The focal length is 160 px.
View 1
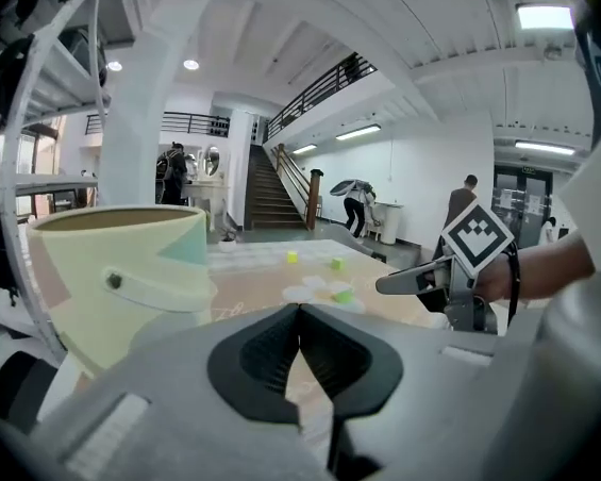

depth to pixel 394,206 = 274 centimeters
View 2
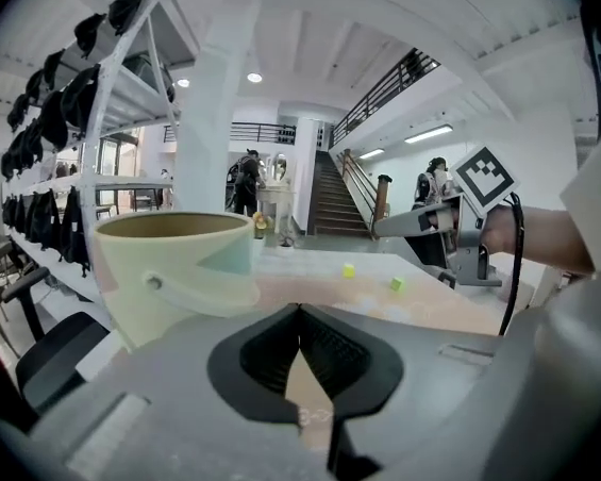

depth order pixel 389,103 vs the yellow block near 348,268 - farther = pixel 389,103
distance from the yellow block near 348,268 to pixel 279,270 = 20 centimeters
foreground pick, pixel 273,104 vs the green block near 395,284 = the green block near 395,284
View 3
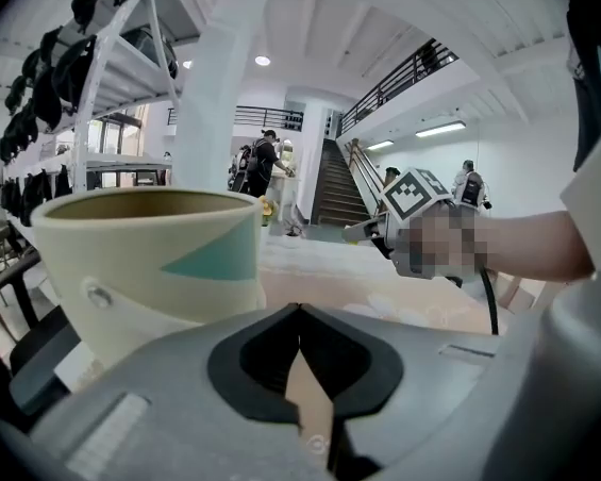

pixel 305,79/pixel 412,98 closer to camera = pixel 412,98
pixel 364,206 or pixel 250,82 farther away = pixel 250,82
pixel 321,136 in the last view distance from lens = 236 centimeters
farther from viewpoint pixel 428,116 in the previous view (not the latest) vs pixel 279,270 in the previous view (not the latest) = pixel 428,116 in the previous view (not the latest)
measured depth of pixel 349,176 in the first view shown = 373 centimeters
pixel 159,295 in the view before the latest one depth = 9 centimeters
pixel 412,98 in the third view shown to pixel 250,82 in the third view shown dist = 544 centimeters
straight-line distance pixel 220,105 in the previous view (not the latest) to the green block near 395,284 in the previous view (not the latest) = 105 centimeters
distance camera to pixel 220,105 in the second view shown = 59 centimeters
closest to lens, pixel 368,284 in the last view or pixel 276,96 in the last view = pixel 368,284 in the last view
